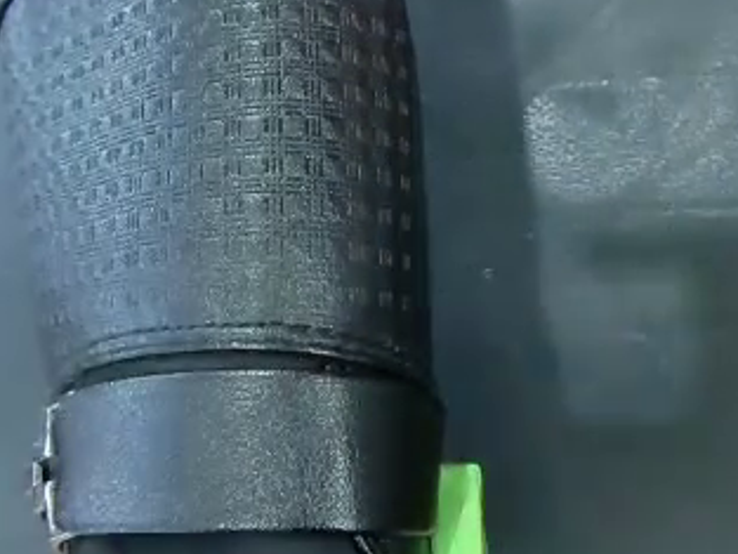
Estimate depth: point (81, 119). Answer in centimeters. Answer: 12.3 centimeters.
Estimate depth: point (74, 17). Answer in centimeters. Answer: 12.4 centimeters.
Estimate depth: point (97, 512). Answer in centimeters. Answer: 11.1 centimeters.
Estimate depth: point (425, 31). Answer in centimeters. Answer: 22.7 centimeters.
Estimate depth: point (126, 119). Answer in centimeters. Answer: 11.9 centimeters.
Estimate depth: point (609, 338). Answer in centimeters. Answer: 21.6 centimeters.
